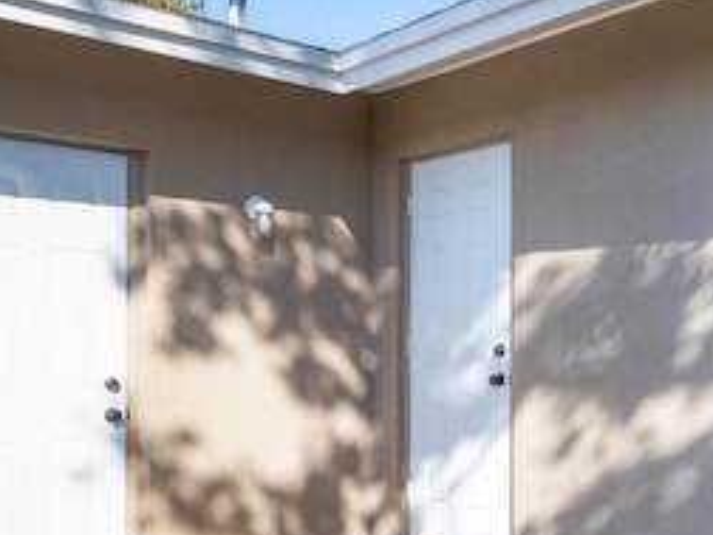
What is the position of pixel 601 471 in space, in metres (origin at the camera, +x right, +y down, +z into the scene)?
(1.08, 0.90, 3.97)

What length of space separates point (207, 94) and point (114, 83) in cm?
46

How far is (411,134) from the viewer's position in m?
5.19

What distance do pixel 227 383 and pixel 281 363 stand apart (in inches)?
12.7

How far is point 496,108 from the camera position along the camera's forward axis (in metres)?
4.62

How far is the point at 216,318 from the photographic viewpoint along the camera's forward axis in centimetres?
487

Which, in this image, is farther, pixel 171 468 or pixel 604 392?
pixel 171 468

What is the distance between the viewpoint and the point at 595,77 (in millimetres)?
4108

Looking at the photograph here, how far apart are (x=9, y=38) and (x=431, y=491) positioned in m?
2.95

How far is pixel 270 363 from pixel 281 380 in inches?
4.5

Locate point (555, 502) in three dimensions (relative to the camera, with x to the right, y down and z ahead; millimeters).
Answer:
(921, 1082, 4179)

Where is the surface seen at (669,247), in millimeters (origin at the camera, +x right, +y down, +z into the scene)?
(1292, -85, 3724)

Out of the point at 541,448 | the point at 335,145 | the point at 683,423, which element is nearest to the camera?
the point at 683,423

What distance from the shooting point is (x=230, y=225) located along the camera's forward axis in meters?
4.95

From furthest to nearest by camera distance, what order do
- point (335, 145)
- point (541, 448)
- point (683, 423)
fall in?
point (335, 145), point (541, 448), point (683, 423)

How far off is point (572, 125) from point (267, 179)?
5.54ft

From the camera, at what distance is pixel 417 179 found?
5225 mm

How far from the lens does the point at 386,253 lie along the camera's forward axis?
5.35 m

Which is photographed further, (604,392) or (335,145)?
(335,145)

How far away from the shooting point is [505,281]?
461cm

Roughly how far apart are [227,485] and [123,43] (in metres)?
2.16

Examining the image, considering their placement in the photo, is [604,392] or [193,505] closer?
[604,392]

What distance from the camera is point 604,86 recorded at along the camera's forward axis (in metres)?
4.06
